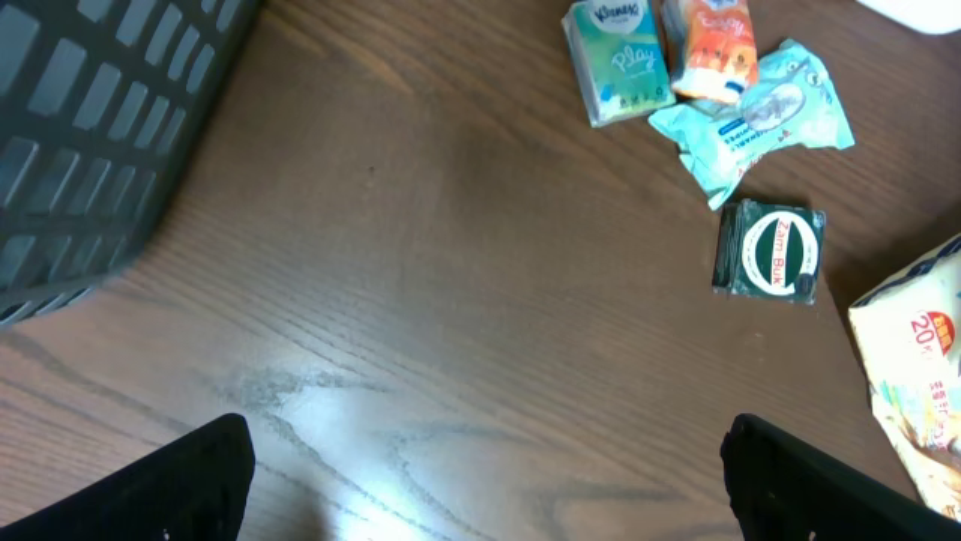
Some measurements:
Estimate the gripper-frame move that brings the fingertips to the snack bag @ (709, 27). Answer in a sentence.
The hand-frame displacement from the fingertips to the snack bag @ (709, 27) is 13.5 cm to the right, 7.6 cm up and 25.3 cm forward.
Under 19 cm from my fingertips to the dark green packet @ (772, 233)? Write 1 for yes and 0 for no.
0
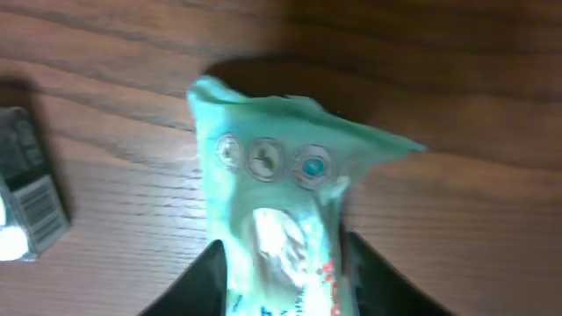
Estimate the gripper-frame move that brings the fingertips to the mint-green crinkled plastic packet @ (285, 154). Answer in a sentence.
The hand-frame displacement from the fingertips to the mint-green crinkled plastic packet @ (285, 154) is 0.2 cm to the right, 3.4 cm up and 1.1 cm forward.
